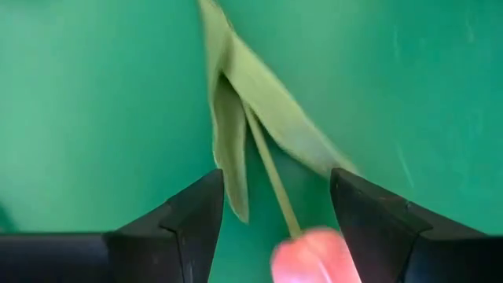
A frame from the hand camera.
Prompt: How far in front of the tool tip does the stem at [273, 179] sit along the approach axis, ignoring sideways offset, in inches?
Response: 0.2 in.

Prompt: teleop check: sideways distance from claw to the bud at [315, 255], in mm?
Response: Right 17 mm.

